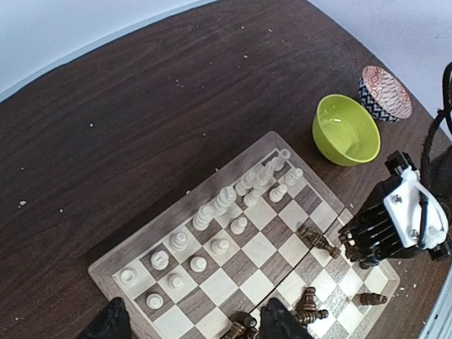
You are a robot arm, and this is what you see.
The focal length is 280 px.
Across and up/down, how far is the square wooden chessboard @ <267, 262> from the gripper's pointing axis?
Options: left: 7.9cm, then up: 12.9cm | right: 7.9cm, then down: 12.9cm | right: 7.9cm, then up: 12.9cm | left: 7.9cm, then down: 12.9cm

right: 7.9cm, then down: 12.9cm

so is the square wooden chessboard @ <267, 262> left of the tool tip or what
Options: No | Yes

No

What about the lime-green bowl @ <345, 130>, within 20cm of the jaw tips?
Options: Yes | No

No

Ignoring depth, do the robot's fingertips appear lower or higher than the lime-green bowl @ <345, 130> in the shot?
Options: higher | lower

lower

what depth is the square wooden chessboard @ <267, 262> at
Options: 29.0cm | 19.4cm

29.0cm

